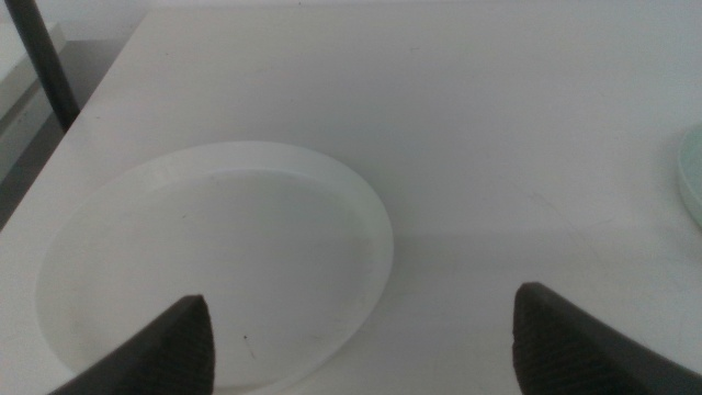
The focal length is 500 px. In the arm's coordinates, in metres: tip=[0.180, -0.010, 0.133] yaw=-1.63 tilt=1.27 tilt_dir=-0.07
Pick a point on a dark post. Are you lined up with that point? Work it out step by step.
Dark post: at (45, 60)
Spot straight below the gripper: below the picture
Error right in the picture: about -0.229 m
Error up in the picture: about 0.288 m
Picture right, in the arm's axes = (cos(yaw), sin(yaw)) = (cos(-1.63), sin(-1.63)) = (-0.059, -0.998)
Picture up, in the arm's axes = (-sin(yaw), cos(yaw)) = (0.998, -0.059)
Move = error right * picture right + error up * picture up = -0.229 * (-0.059, -0.998) + 0.288 * (0.998, -0.059) = (0.301, 0.212) m
Goal = tip + move = (0.180, -0.010) + (0.301, 0.212) = (0.481, 0.202) m
Distance to move = sqrt(0.301^2 + 0.212^2) = 0.368 m
Lined up (within 0.02 m)? 0.368 >= 0.02, so no
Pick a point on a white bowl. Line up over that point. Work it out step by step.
White bowl: at (219, 263)
Spot straight below the gripper: below the picture
Error right in the picture: about -0.076 m
Error up in the picture: about 0.124 m
Picture right, in the arm's axes = (cos(yaw), sin(yaw)) = (cos(-1.63), sin(-1.63)) = (-0.059, -0.998)
Picture up, in the arm's axes = (-sin(yaw), cos(yaw)) = (0.998, -0.059)
Move = error right * picture right + error up * picture up = -0.076 * (-0.059, -0.998) + 0.124 * (0.998, -0.059) = (0.128, 0.069) m
Goal = tip + move = (0.180, -0.010) + (0.128, 0.069) = (0.308, 0.059) m
Distance to move = sqrt(0.128^2 + 0.069^2) = 0.145 m
Lined up already (within 0.02 m)? 0.145 >= 0.02, so no
